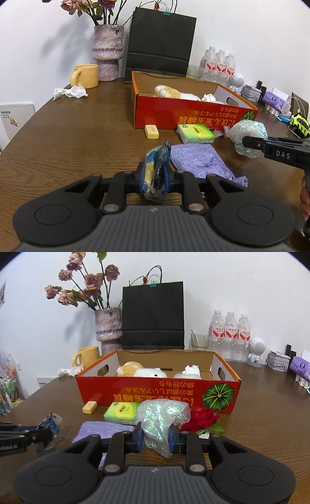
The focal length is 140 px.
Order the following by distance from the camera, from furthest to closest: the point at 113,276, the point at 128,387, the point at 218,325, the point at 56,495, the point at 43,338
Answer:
the point at 43,338
the point at 218,325
the point at 113,276
the point at 128,387
the point at 56,495

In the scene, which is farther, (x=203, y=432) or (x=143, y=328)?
(x=143, y=328)

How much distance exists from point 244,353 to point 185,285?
1.331 feet

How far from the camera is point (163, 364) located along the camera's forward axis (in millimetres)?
464

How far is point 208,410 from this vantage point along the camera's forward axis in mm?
198

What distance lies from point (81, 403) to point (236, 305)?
27.88 inches

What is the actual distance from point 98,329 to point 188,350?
1.307ft

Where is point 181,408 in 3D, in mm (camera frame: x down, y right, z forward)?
(16, 25, 139)

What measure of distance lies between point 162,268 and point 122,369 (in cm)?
53.9

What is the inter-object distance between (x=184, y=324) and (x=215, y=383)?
468 mm

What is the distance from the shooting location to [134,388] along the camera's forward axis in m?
0.262

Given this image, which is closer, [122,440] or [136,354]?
[122,440]

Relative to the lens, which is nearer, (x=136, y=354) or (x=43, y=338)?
(x=136, y=354)

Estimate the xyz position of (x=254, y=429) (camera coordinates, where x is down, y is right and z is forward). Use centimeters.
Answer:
(6.9, 18.3, 21.3)

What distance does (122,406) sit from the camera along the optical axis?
0.260m

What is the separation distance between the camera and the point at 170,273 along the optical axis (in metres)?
0.489

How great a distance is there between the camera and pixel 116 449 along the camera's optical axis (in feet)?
0.237

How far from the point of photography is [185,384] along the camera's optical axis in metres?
0.242

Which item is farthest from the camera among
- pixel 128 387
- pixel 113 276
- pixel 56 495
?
pixel 113 276

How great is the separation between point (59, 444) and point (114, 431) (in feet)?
0.348

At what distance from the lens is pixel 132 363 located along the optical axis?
373mm

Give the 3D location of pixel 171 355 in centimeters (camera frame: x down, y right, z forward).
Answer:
(-11.6, 5.0, 44.5)

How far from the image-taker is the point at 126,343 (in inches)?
22.56
